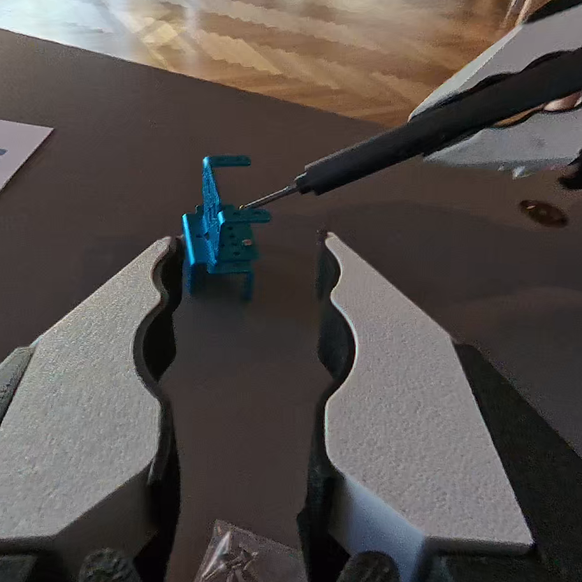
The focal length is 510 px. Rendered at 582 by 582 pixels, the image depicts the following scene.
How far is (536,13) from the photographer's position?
0.25 meters

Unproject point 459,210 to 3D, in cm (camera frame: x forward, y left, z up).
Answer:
(38.6, -12.0, 5.9)

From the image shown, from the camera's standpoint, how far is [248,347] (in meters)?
0.26

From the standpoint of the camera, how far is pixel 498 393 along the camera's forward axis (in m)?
0.09

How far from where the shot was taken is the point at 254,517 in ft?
0.66

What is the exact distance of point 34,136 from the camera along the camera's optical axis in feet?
1.20

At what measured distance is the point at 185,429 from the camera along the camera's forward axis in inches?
8.71

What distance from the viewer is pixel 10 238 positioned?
0.935 ft

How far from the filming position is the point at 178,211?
32.9 cm

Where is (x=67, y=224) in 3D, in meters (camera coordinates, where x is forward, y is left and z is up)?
(0.303, 0.139, 0.041)

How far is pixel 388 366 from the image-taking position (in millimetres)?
91

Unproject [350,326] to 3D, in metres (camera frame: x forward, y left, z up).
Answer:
(0.099, -0.011, -0.007)
